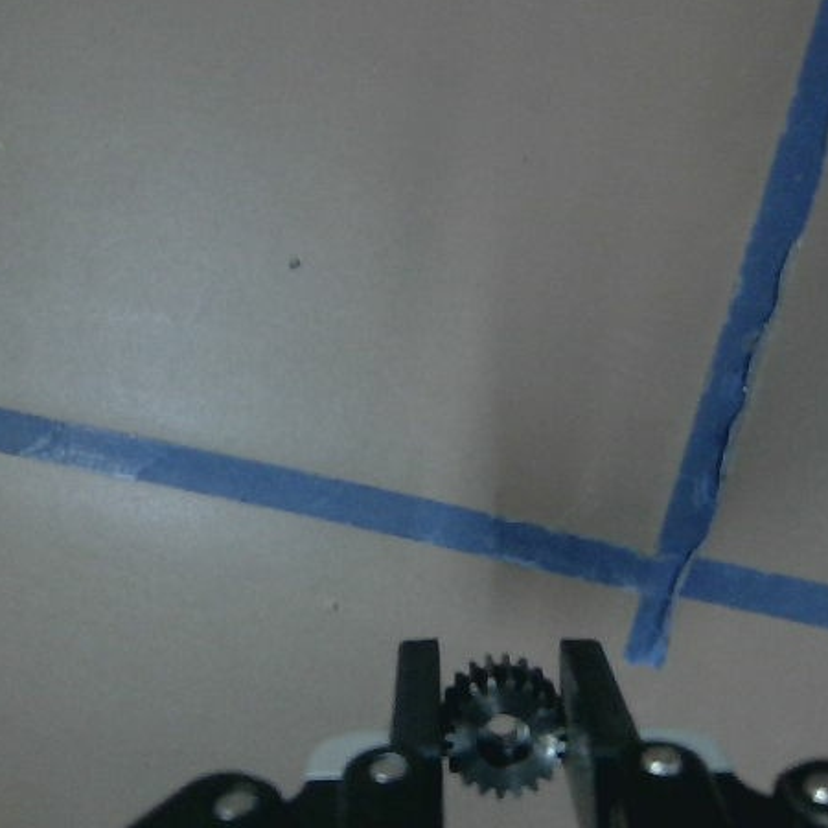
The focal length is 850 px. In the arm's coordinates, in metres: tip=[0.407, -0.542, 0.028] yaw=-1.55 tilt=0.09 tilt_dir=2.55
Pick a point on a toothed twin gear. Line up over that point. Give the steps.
Toothed twin gear: at (503, 716)
Going straight down, the gripper lands at: (500, 700)
Offset right in the picture ≈ 0.000 m
Offset up in the picture ≈ 0.005 m
Picture right, in the arm's axes = (cos(yaw), sin(yaw)) = (cos(-1.55), sin(-1.55)) = (0.021, -1.000)
Picture up, in the arm's axes = (-sin(yaw), cos(yaw)) = (1.000, 0.021)
Move = offset right × picture right + offset up × picture up = 0.000 × (0.021, -1.000) + 0.005 × (1.000, 0.021) = (0.005, 0.000) m
New position = tip + move = (0.407, -0.542) + (0.005, 0.000) = (0.412, -0.542) m
Length of the move = √(0.005² + 0.000²) = 0.005 m
Lined up before the move (within 0.02 m)? 0.005 < 0.02, so yes
